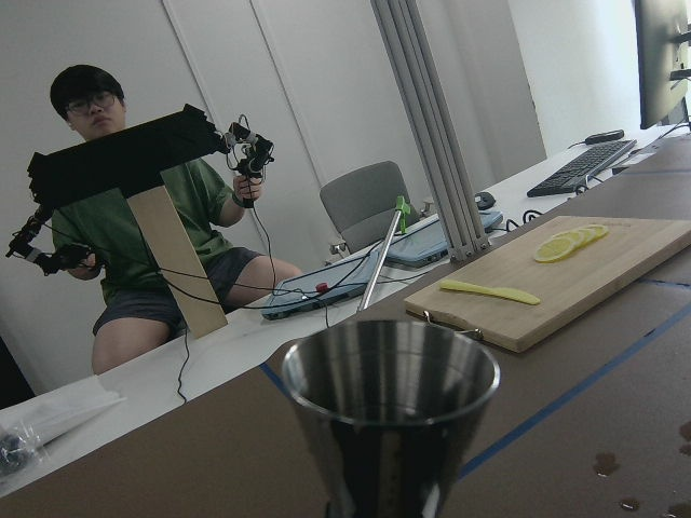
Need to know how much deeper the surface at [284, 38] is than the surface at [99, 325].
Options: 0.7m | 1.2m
1.2m

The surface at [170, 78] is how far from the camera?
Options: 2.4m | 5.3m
2.4m

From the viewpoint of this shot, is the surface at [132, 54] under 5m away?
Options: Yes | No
Yes

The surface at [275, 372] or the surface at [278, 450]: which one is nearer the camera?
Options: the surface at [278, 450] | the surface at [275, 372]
the surface at [278, 450]

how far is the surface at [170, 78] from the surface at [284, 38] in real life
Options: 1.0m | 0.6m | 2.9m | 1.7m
0.6m

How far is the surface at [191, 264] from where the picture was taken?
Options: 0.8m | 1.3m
1.3m

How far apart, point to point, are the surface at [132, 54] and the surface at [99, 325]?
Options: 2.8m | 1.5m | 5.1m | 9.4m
1.5m

